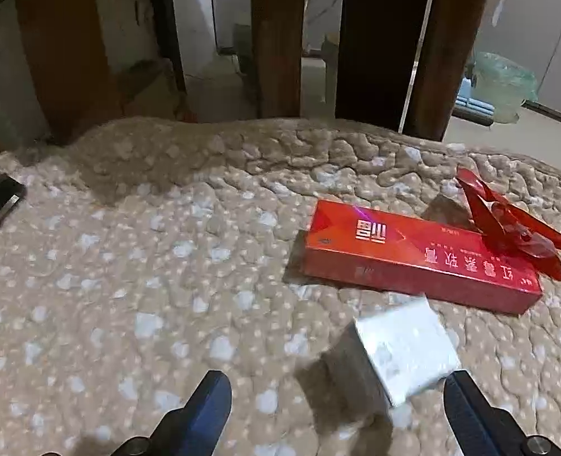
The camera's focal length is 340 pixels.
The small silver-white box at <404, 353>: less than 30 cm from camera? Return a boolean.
True

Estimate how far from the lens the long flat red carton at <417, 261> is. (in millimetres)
I'd estimate 165 mm.

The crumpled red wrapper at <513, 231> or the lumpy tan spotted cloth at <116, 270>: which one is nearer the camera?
The nearer one is the crumpled red wrapper.

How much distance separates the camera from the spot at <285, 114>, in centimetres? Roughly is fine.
The spot at <285, 114> sits about 23 cm away.

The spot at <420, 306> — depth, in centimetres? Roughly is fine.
The camera is 13 cm from the spot at <420, 306>.

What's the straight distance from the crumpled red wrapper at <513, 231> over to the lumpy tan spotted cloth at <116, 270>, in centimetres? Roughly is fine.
~25 cm

